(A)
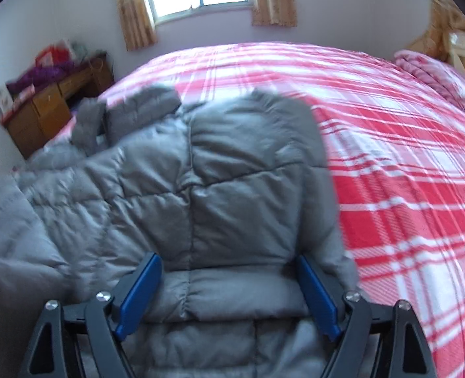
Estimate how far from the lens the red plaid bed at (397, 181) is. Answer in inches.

5.7 in

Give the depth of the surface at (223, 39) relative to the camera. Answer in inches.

60.5 in

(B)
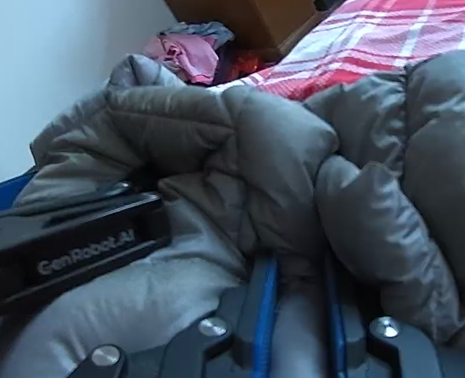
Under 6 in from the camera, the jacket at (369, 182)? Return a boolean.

True

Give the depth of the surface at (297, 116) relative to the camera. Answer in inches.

4.8 in

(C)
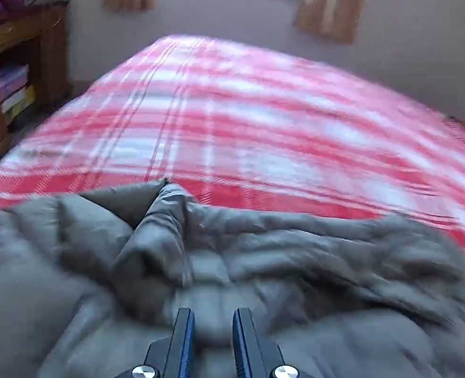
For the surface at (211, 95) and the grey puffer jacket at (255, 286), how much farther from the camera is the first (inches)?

13.4 in

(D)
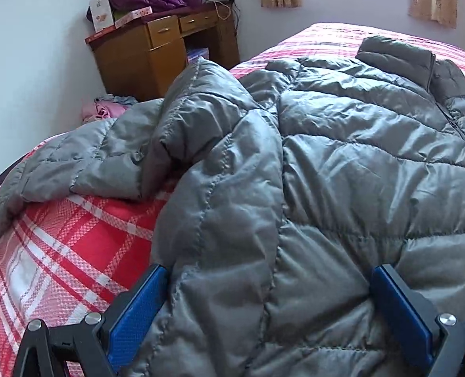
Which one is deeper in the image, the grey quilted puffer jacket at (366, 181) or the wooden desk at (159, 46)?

The wooden desk

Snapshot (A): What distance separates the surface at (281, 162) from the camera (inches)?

4.8 in

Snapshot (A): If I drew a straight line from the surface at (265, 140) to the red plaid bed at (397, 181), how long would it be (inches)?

5.5 in

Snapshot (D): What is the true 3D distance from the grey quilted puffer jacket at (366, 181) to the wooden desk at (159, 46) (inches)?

57.7 in

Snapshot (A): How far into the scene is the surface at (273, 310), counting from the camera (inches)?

3.4 in

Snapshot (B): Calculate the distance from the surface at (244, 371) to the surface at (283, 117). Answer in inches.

3.3 in

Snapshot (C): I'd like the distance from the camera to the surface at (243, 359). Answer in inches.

3.0 in

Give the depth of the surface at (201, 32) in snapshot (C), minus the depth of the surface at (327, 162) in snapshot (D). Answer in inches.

63.2 in

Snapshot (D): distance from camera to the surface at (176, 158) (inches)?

5.6 in

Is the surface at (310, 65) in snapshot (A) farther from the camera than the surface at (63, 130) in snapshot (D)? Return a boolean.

False

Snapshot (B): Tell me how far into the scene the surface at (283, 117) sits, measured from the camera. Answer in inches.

4.7 in

